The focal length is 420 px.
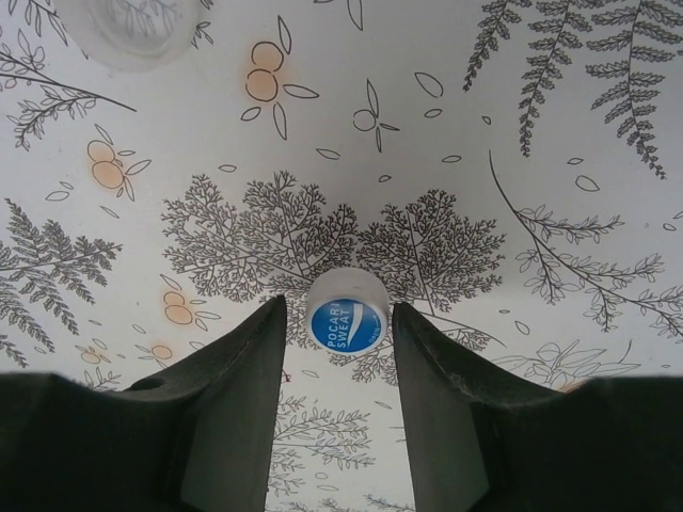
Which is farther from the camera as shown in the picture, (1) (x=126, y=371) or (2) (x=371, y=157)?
(1) (x=126, y=371)

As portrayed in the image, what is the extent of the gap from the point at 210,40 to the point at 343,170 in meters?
0.05

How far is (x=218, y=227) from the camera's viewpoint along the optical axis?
0.15 m

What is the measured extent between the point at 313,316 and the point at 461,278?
0.184ft

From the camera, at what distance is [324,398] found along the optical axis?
188 millimetres

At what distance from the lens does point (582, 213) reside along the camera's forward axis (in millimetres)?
137

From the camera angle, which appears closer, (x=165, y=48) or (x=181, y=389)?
(x=181, y=389)

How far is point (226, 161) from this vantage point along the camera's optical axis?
5.28 inches

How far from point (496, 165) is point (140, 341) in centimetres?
15.6

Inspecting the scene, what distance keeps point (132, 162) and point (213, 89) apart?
3.8 centimetres

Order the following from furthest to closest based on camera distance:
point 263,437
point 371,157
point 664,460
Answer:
point 371,157
point 263,437
point 664,460

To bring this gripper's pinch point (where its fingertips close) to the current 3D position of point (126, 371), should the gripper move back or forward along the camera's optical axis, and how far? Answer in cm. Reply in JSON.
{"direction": "forward", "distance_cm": 3.8}

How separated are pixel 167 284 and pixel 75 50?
0.269 feet

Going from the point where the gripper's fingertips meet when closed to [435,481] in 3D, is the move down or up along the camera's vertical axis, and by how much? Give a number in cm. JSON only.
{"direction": "down", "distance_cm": 2.4}

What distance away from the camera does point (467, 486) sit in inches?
2.53

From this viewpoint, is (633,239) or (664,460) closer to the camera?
(664,460)

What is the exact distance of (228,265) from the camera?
0.507 ft

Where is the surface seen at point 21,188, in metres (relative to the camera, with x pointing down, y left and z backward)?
(-0.023, 0.111, -0.143)

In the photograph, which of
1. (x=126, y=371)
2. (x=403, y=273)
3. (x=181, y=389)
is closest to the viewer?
(x=181, y=389)

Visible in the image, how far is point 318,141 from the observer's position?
129 millimetres

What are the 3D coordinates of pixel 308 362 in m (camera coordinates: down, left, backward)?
(0.046, 0.015, -0.177)

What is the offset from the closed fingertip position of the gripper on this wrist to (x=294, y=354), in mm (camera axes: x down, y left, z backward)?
(23, 19, -27)

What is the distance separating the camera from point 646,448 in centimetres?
3.1

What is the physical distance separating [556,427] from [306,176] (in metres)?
0.11

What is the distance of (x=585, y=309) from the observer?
0.16m

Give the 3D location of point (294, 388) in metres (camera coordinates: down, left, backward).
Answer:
(0.060, 0.022, -0.186)

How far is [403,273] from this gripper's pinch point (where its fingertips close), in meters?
0.03
